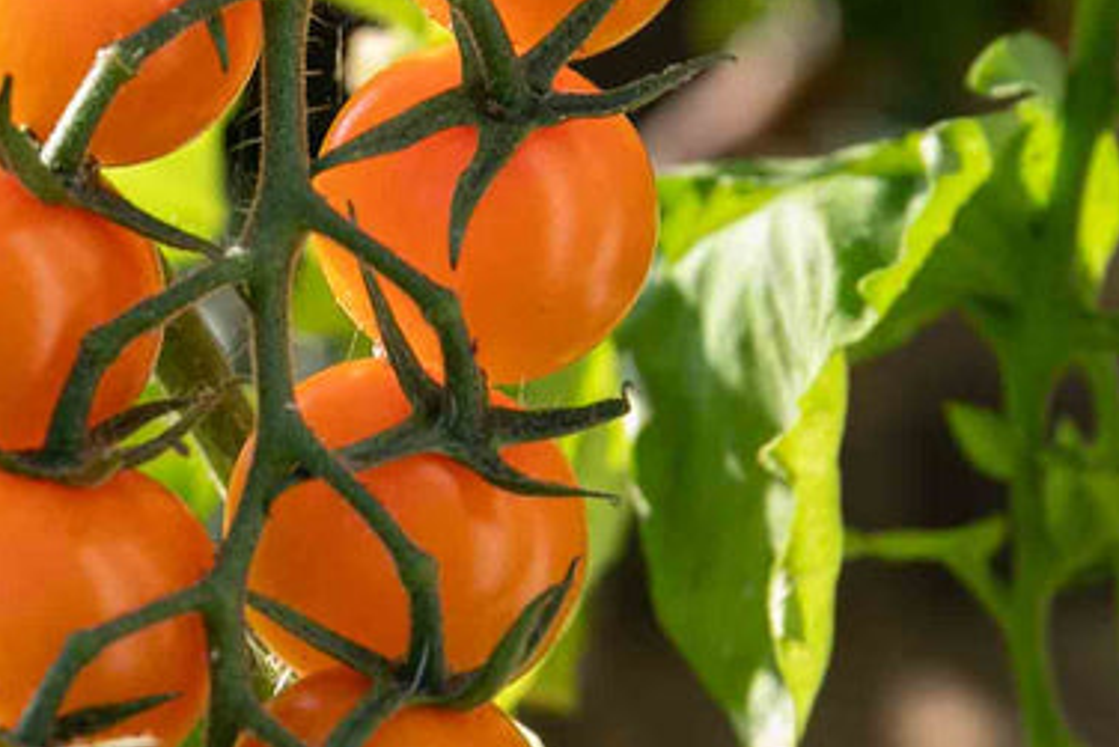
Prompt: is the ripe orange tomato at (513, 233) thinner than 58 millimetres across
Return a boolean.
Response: true

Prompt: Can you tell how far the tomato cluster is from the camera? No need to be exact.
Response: 335 millimetres

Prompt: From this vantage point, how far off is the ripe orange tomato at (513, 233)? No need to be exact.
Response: 347 millimetres

